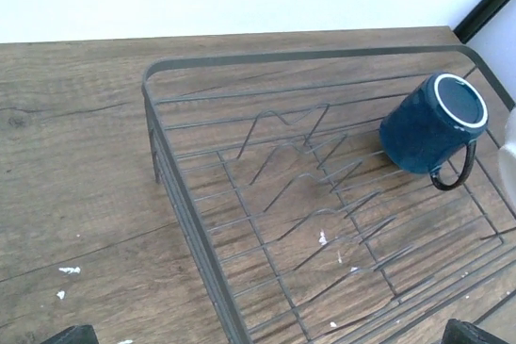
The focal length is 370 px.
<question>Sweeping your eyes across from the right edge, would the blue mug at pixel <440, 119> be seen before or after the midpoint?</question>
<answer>before</answer>
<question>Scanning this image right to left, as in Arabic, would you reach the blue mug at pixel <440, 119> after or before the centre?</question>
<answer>before</answer>
